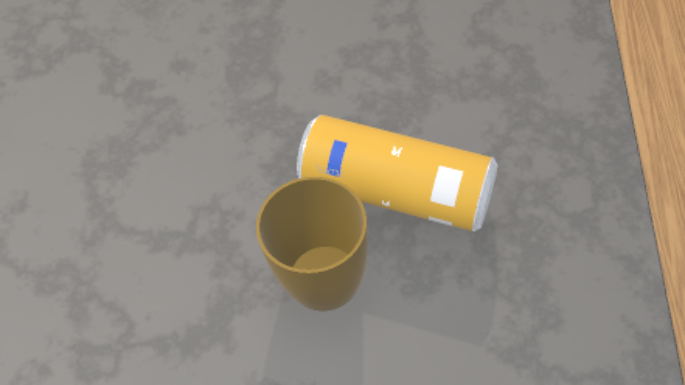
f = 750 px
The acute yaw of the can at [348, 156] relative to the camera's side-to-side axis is 20 deg.
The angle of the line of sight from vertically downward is 32 deg.
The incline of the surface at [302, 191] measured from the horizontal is 89 deg.
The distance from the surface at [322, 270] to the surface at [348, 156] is 4.1 inches.
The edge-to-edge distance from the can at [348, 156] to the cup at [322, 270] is 1.0 inches.
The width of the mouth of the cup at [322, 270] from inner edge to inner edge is 2.5 inches.
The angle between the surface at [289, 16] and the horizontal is 0 deg.
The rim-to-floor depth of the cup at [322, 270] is 3.0 inches.
